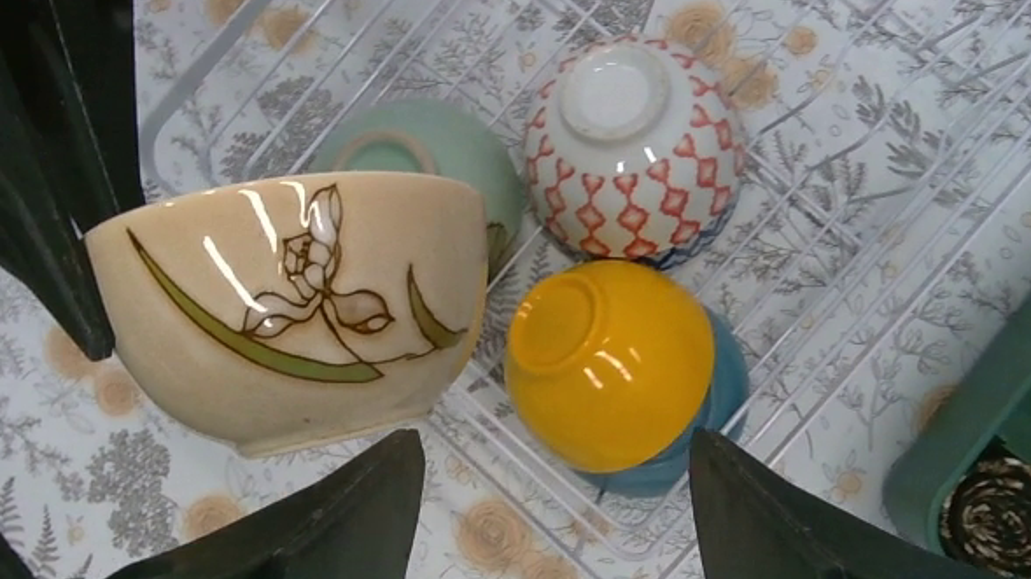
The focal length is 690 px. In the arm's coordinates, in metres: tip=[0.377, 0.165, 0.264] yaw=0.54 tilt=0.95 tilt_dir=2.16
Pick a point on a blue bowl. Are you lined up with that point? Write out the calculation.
Blue bowl: pixel (652, 478)
Where the gripper would land if lowered straight down: (588, 426)
Gap right in the image ≈ 0.030 m
Gap up in the image ≈ -0.026 m
Image right, in the arm's axes = (cos(yaw), sin(yaw)) = (cos(0.54), sin(0.54)) = (0.858, 0.514)
Image up, in the arm's axes = (-sin(yaw), cos(yaw)) = (-0.514, 0.858)
Move = gap right × image right + gap up × image up = 0.030 × (0.858, 0.514) + (-0.026) × (-0.514, 0.858) = (0.039, -0.007) m
Target = tip + move = (0.377, 0.165) + (0.039, -0.007) = (0.416, 0.158) m
Distance to move = √(0.039² + (-0.007)²) = 0.040 m
Lined up (within 0.02 m)? 0.040 ≥ 0.02, so no
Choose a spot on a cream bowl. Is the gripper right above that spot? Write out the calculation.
Cream bowl: pixel (293, 312)
Where the gripper would land if lowered straight down: (588, 426)
Gap right in the image ≈ -0.063 m
Gap up in the image ≈ 0.031 m
Image right, in the arm's axes = (cos(yaw), sin(yaw)) = (cos(0.54), sin(0.54)) = (0.858, 0.514)
Image up, in the arm's axes = (-sin(yaw), cos(yaw)) = (-0.514, 0.858)
Move = gap right × image right + gap up × image up = -0.063 × (0.858, 0.514) + 0.031 × (-0.514, 0.858) = (-0.070, -0.006) m
Target = tip + move = (0.377, 0.165) + (-0.070, -0.006) = (0.307, 0.159) m
Distance to move = √((-0.070)² + (-0.006)²) = 0.070 m
Lined up (within 0.02 m)? 0.070 ≥ 0.02, so no
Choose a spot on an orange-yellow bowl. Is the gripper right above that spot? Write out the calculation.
Orange-yellow bowl: pixel (613, 347)
Where the gripper would land if lowered straight down: (588, 426)
Gap right in the image ≈ 0.012 m
Gap up in the image ≈ 0.036 m
Image right, in the arm's axes = (cos(yaw), sin(yaw)) = (cos(0.54), sin(0.54)) = (0.858, 0.514)
Image up, in the arm's axes = (-sin(yaw), cos(yaw)) = (-0.514, 0.858)
Move = gap right × image right + gap up × image up = 0.012 × (0.858, 0.514) + 0.036 × (-0.514, 0.858) = (-0.008, 0.037) m
Target = tip + move = (0.377, 0.165) + (-0.008, 0.037) = (0.369, 0.202) m
Distance to move = √((-0.008)² + 0.037²) = 0.038 m
Lined up (within 0.02 m)? 0.038 ≥ 0.02, so no
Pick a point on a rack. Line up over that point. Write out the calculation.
Rack: pixel (974, 51)
Where the gripper would land if lowered straight down: (588, 426)
Gap right in the image ≈ 0.217 m
Gap up in the image ≈ 0.210 m
Image right, in the arm's axes = (cos(yaw), sin(yaw)) = (cos(0.54), sin(0.54)) = (0.858, 0.514)
Image up, in the arm's axes = (-sin(yaw), cos(yaw)) = (-0.514, 0.858)
Move = gap right × image right + gap up × image up = 0.217 × (0.858, 0.514) + 0.210 × (-0.514, 0.858) = (0.078, 0.292) m
Target = tip + move = (0.377, 0.165) + (0.078, 0.292) = (0.455, 0.457) m
Distance to move = √(0.078² + 0.292²) = 0.302 m
Lined up before moving (within 0.02 m)? 0.302 ≥ 0.02, so no
